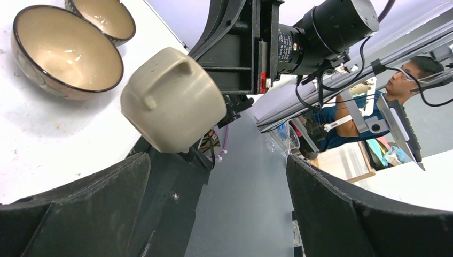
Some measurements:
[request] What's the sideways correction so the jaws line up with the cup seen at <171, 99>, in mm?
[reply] Left: 27 mm.
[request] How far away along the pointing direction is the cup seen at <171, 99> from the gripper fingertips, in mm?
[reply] Around 20 mm.
